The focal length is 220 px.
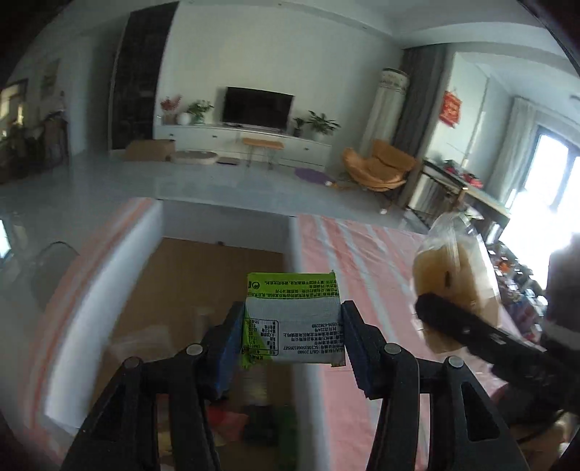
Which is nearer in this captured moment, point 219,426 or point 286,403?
point 219,426

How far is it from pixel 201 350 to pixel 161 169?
256.5 centimetres

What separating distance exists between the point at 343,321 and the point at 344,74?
3160mm

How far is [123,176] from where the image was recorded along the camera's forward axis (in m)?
1.761

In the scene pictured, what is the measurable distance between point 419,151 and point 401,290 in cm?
240.7

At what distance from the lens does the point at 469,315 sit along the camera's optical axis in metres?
0.110

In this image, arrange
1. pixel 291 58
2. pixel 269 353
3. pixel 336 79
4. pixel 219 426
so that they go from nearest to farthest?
pixel 269 353 → pixel 219 426 → pixel 291 58 → pixel 336 79

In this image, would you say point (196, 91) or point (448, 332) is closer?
point (448, 332)

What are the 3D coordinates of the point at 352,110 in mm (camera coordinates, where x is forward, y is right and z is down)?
(2489, 796, -1853)

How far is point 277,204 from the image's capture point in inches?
73.46

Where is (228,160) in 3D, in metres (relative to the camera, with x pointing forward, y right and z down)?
(2.498, -0.789, -1.091)

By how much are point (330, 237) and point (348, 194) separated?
193.4 cm

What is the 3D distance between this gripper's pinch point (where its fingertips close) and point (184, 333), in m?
0.249

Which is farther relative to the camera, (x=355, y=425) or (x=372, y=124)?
(x=372, y=124)

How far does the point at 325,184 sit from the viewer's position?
88.31 inches

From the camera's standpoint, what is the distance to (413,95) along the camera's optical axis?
1.995m

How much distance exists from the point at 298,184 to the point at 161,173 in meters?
1.478

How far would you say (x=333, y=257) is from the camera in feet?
1.823

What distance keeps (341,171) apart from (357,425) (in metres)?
3.009

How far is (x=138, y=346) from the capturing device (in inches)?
8.93

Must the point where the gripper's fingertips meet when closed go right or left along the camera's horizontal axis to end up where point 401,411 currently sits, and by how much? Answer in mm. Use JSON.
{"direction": "right", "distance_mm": 32}

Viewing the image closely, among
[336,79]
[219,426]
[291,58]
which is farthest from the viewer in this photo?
[336,79]

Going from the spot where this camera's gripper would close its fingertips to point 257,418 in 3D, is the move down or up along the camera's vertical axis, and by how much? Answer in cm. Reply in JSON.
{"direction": "down", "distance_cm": 16.8}

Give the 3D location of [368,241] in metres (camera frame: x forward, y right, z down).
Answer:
(0.658, 0.229, -0.025)

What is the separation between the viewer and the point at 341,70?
7.007ft

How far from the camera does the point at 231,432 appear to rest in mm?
187

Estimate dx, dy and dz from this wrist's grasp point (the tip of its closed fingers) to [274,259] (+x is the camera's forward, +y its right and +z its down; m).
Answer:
(0.347, -0.039, -0.013)
